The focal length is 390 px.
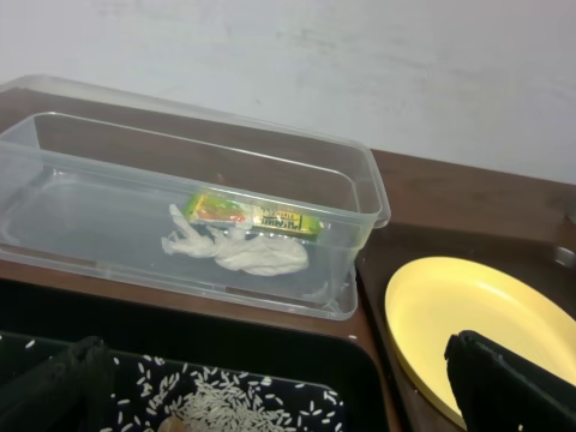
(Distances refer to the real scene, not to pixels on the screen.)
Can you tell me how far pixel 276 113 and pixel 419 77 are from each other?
8.42 inches

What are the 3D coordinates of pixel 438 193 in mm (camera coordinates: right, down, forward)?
(210, -31, 550)

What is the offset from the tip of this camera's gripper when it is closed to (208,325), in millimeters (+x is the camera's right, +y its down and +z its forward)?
(-47, 35, 149)

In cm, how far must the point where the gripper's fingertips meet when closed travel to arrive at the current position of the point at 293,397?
17.8

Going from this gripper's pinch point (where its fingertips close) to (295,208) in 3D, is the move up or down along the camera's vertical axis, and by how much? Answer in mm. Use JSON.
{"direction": "up", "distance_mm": 39}

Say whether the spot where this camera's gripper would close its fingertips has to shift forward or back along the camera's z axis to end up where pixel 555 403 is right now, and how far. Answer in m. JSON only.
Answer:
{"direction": "back", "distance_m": 0.034}

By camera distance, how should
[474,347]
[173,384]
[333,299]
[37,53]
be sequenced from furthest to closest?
[37,53] > [333,299] > [173,384] > [474,347]

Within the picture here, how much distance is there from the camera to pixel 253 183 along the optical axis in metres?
0.391

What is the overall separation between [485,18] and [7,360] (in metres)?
0.643

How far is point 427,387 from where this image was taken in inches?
10.56

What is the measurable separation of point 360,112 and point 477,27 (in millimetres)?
190

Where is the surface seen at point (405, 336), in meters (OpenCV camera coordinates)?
(0.092, 0.096, 0.311)

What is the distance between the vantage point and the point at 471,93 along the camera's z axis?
588mm

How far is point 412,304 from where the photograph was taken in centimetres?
34.1

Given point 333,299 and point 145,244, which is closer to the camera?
point 145,244

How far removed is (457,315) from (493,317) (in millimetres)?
38

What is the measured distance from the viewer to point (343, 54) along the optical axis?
1.791 ft

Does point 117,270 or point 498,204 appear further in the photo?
point 498,204

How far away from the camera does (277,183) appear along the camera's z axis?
1.277 ft

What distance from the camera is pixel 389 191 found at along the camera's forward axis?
20.68 inches

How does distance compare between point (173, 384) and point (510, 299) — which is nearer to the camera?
point (173, 384)

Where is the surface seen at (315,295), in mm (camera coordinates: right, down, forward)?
(22, 66, 322)

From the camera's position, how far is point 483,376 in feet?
0.247

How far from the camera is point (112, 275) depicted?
0.299 meters

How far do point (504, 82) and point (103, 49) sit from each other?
57.6 centimetres

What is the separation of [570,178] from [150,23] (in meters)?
0.719

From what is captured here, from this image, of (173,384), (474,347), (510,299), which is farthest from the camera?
(510,299)
